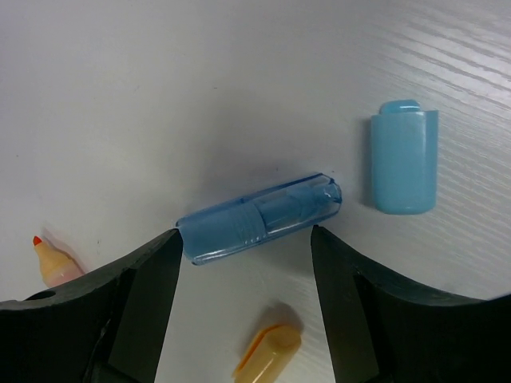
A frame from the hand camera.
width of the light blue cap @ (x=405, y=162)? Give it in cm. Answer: Maybe 2.8 centimetres.
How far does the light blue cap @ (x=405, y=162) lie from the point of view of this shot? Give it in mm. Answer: Approximately 115 millimetres.
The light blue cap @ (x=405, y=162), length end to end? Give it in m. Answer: Around 0.045 metres long.
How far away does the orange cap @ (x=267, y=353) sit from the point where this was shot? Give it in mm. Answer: About 151 millimetres.
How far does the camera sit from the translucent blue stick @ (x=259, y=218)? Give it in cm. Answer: 14.0 centimetres from the camera.
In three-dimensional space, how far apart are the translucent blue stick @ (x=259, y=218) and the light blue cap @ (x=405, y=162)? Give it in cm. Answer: It's about 6.3 centimetres.
